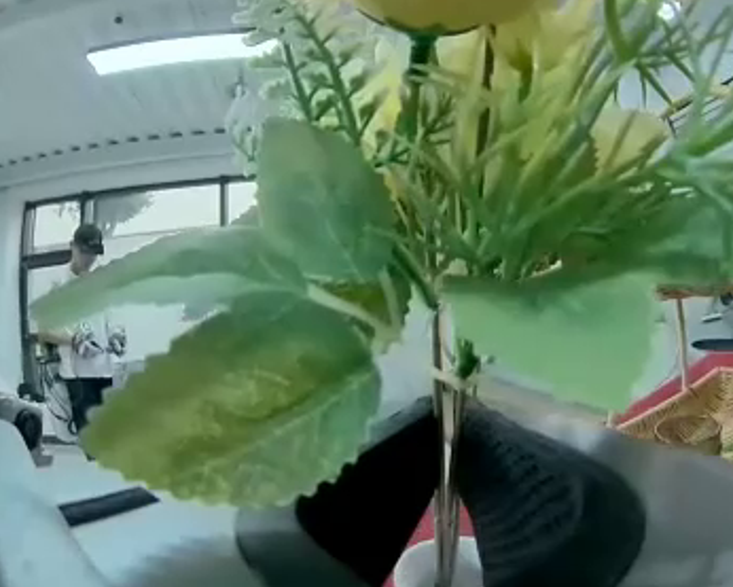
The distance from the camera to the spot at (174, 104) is 97.1 in.
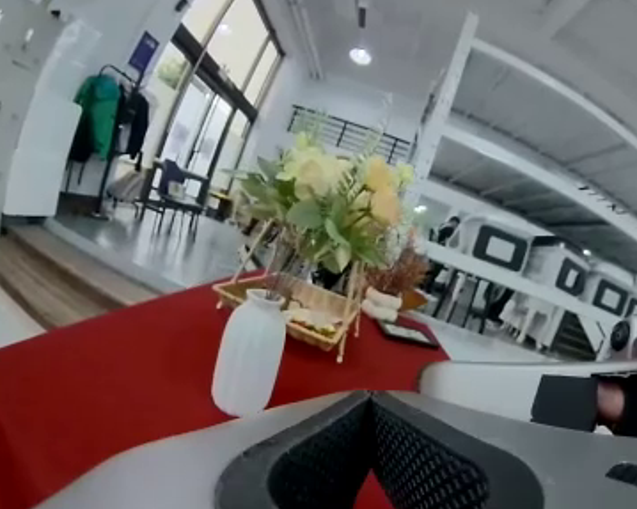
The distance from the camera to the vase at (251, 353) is 9.2 in.
